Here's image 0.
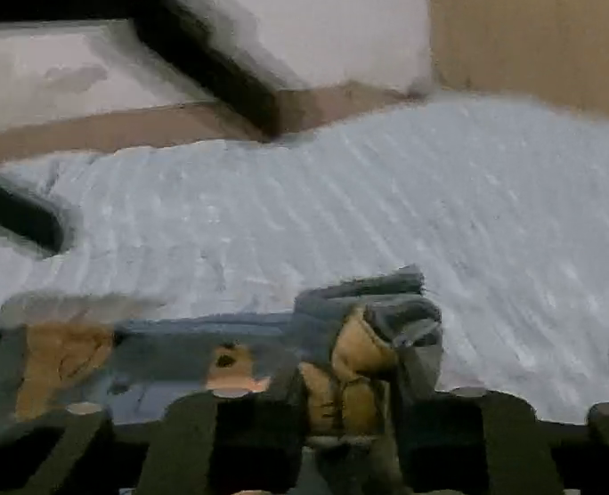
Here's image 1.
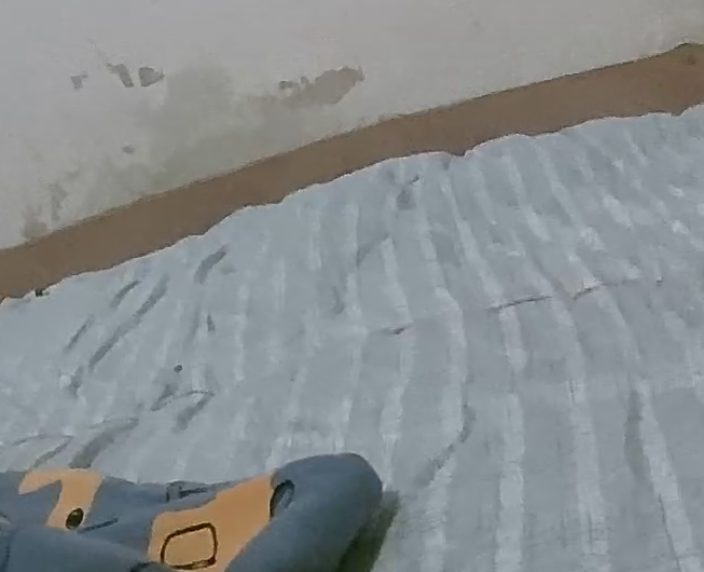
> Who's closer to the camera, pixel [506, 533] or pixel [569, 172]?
pixel [506, 533]
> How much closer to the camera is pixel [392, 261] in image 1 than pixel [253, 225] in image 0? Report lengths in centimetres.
7
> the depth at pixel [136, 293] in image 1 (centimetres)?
47
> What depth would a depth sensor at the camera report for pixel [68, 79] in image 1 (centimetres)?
134
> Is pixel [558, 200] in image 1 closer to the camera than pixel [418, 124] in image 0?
Yes.
